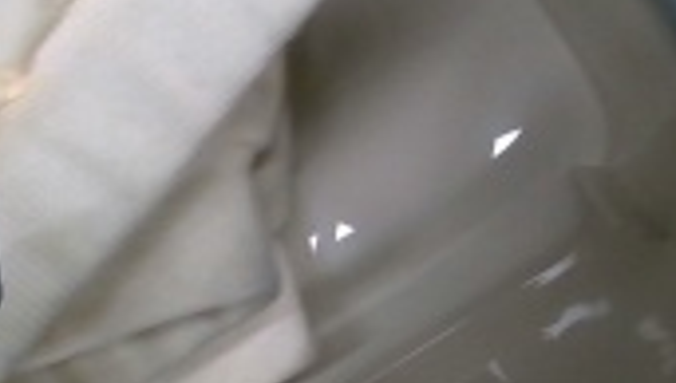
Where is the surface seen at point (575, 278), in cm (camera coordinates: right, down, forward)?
(5.2, 1.9, 18.4)

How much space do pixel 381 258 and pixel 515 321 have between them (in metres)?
0.033

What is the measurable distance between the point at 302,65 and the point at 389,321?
0.061 metres

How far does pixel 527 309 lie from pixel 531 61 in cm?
5.5

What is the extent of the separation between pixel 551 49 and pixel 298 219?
0.215 ft

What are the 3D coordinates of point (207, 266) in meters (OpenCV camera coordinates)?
(-0.023, 0.013, 0.152)

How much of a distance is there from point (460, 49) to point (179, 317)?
80 millimetres

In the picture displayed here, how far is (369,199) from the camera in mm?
190

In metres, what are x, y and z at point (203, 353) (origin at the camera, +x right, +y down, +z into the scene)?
(-0.026, 0.032, 0.171)

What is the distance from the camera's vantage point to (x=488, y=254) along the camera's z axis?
191 mm

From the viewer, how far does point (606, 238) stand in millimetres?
180

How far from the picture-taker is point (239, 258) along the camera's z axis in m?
0.153

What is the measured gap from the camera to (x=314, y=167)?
0.188m

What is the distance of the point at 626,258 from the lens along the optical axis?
0.576ft

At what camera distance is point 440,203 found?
0.623ft

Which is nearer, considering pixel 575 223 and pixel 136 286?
pixel 136 286

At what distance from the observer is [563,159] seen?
7.15 inches

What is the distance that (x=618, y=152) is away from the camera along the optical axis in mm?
174

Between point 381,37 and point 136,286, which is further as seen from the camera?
point 381,37

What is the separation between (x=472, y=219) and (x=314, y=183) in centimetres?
3.6
